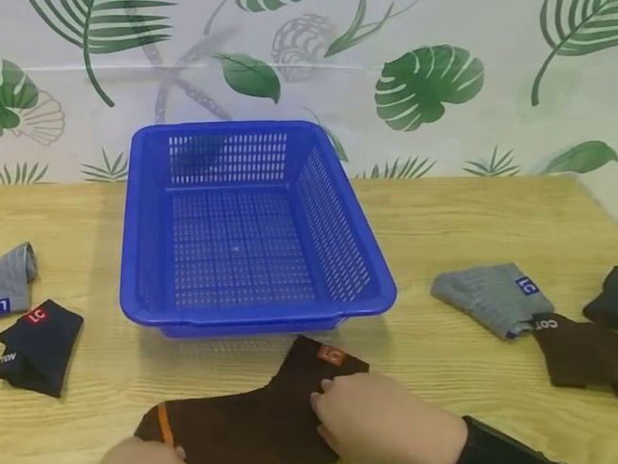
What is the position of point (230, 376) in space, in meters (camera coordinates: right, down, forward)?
(-0.083, 0.166, 0.510)

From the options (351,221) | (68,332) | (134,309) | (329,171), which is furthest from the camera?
(329,171)

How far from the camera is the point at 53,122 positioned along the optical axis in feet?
1.974

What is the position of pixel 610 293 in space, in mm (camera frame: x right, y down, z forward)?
(349, 77, 666)

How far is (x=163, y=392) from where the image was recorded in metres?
0.483

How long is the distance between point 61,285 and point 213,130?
30.9 cm

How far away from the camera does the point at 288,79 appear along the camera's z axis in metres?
0.638

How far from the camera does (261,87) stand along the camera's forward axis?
64.0 cm

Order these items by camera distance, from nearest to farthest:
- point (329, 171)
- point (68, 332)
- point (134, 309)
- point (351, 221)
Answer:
1. point (134, 309)
2. point (68, 332)
3. point (351, 221)
4. point (329, 171)

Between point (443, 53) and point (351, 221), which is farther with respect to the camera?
point (443, 53)

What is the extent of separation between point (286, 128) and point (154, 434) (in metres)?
0.455

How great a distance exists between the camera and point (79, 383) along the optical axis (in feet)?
1.550

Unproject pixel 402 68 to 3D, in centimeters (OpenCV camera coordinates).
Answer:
(11.9, -23.8, 65.4)

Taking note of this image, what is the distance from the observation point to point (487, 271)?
65.4cm

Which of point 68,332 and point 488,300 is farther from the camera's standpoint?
point 488,300

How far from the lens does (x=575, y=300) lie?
657 mm

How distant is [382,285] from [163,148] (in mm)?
367

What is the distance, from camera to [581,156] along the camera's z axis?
81.4 centimetres

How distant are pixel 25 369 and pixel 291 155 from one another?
45.7 cm

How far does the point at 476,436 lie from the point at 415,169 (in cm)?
51.3

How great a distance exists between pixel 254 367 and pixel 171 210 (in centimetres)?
28.0

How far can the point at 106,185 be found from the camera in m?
0.690
